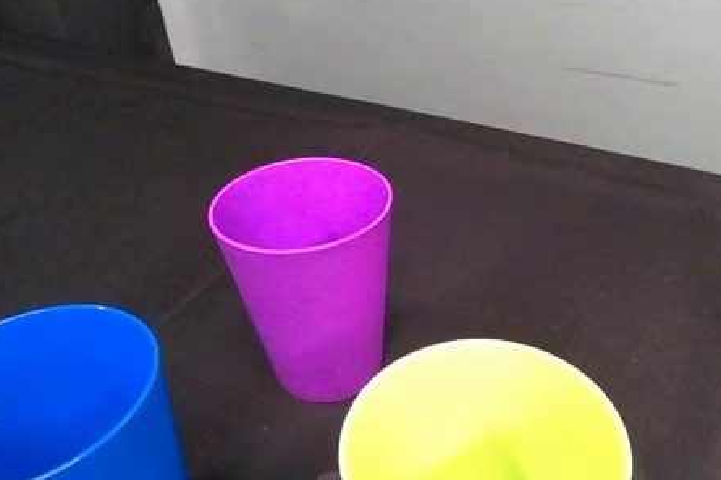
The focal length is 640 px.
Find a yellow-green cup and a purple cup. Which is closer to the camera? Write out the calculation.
Yellow-green cup: at (484, 477), depth ≈ 17.9 cm
Purple cup: at (304, 272), depth ≈ 20.4 cm
Comparison: 17.9 < 20.4
Answer: yellow-green cup
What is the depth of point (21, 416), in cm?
18.6
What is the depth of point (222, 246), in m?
0.210
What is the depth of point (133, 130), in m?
0.462
